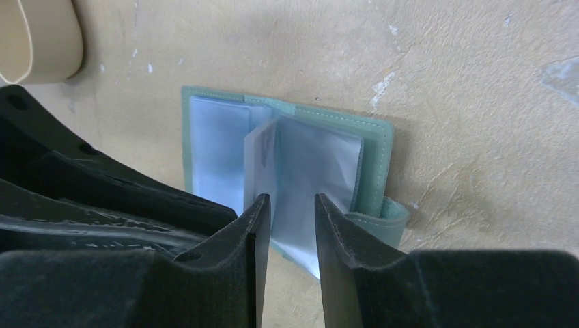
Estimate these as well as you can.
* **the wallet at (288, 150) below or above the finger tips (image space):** above
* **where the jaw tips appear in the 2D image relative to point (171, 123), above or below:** below
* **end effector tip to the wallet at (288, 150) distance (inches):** 1.5
